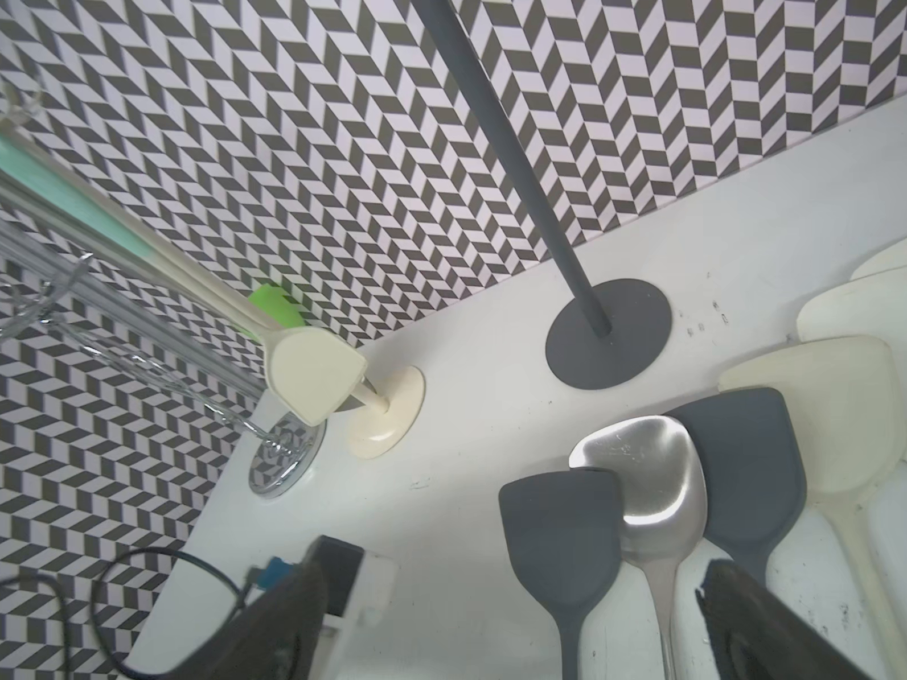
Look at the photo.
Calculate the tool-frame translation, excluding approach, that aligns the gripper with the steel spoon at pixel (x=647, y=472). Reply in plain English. The alignment correction needed for the steel spoon at pixel (x=647, y=472) in gripper coordinates is 4.5 inches to the right and 4.3 inches down.
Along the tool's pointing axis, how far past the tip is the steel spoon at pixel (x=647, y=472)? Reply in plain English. The approach-axis offset between the TCP and the steel spoon at pixel (x=647, y=472) is 6.0 inches.
